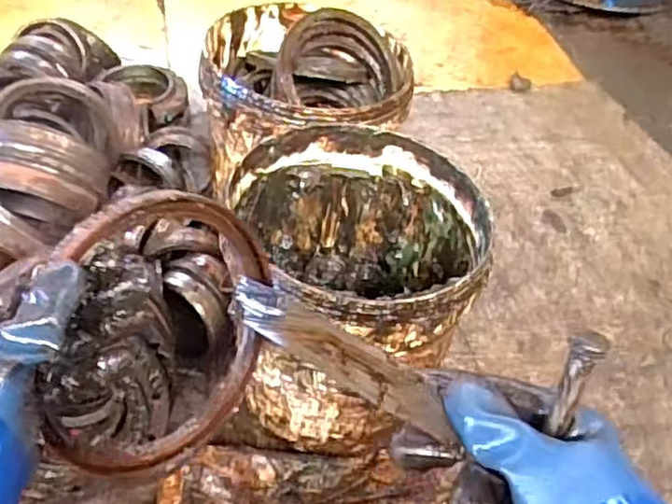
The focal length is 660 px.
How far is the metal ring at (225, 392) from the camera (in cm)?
42.7
